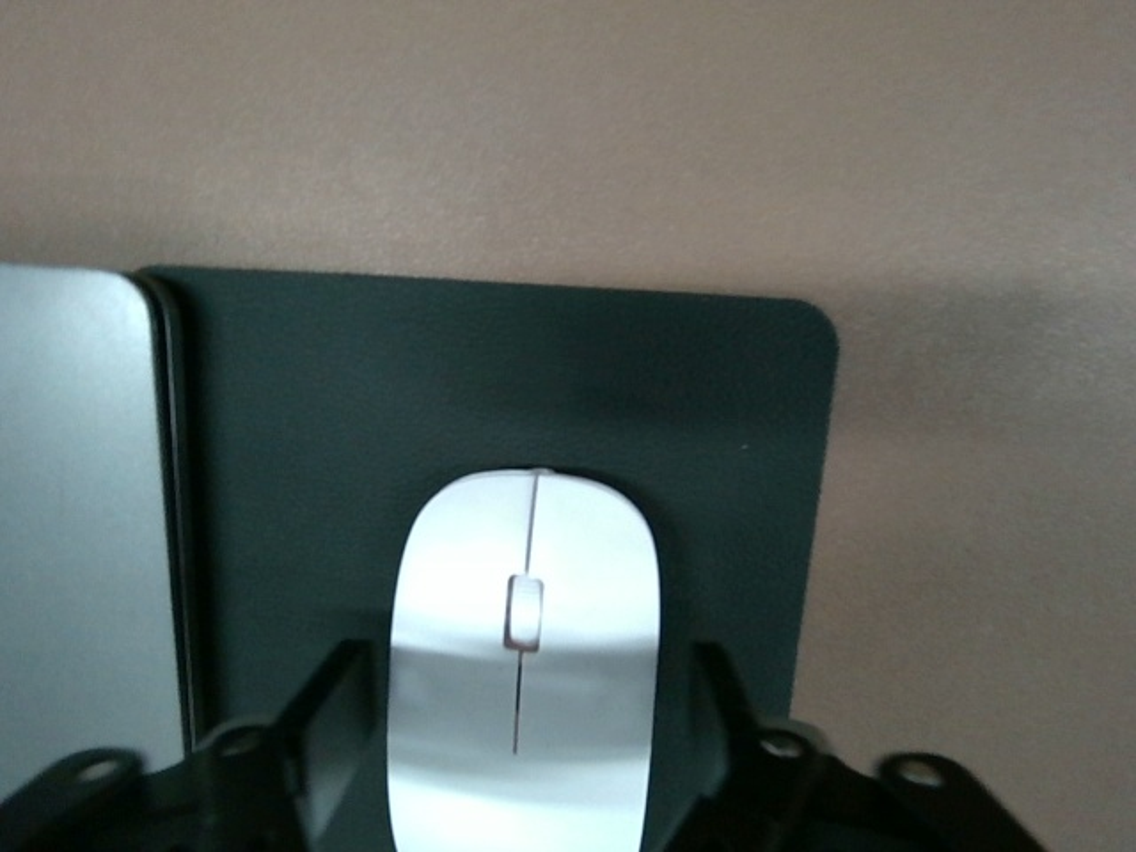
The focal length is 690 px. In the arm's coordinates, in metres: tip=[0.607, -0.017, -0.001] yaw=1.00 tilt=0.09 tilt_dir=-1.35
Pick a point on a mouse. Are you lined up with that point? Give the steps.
Mouse: at (526, 646)
Going straight down, the gripper lands at: (530, 693)
Offset right in the image ≈ 0.002 m
Offset up in the image ≈ 0.018 m
Image right, in the arm's axes = (cos(yaw), sin(yaw)) = (cos(1.00), sin(1.00)) = (0.540, 0.841)
Image up, in the arm's axes = (-sin(yaw), cos(yaw)) = (-0.841, 0.540)
Move = offset right × image right + offset up × image up = 0.002 × (0.540, 0.841) + 0.018 × (-0.841, 0.540) = (-0.014, 0.011) m
Goal = tip + move = (0.607, -0.017) + (-0.014, 0.011) = (0.593, -0.006) m
Distance to move = √((-0.014)² + 0.011²) = 0.018 m
Lined up (within 0.02 m)? 0.018 < 0.02, so yes
